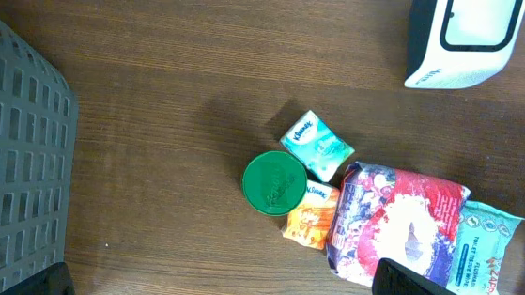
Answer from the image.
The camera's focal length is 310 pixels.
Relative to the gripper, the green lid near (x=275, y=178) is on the right.
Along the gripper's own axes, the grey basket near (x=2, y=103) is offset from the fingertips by 18.5cm to the left, 1.1cm up and 17.7cm forward.
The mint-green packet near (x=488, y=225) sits 38.8cm from the gripper's fingertips.
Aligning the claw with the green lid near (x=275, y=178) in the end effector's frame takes 5.0cm to the right and 7.2cm down.
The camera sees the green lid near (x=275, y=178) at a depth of 31.0cm.
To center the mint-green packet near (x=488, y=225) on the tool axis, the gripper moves 29.8cm to the right and 13.4cm down.
